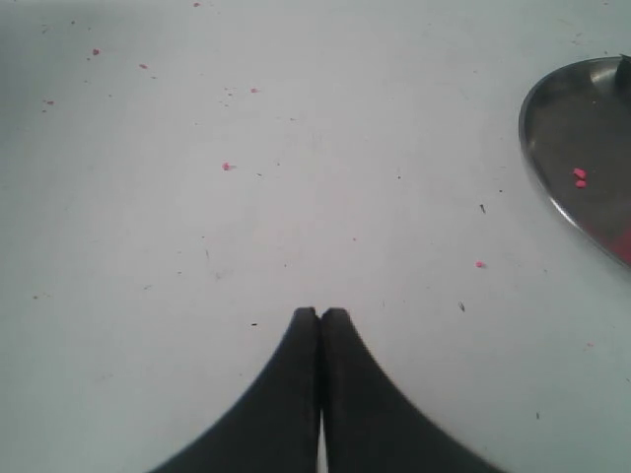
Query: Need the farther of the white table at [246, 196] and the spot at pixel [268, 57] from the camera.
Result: spot at pixel [268, 57]
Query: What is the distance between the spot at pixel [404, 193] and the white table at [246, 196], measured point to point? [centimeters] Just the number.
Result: 9.7
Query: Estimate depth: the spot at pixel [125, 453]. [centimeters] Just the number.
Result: 19.3
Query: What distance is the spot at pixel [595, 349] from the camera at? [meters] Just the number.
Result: 0.238
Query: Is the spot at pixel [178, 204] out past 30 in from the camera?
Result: Nope
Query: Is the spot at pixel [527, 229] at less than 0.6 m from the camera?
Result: Yep
